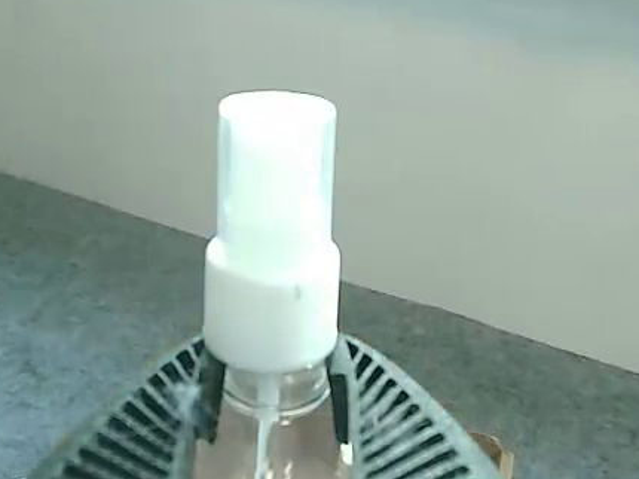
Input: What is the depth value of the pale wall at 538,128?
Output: about 416 millimeters
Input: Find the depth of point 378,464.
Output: about 95 millimeters
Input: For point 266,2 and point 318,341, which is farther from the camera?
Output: point 266,2
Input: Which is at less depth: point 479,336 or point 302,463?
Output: point 302,463
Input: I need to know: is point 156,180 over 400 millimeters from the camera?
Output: yes
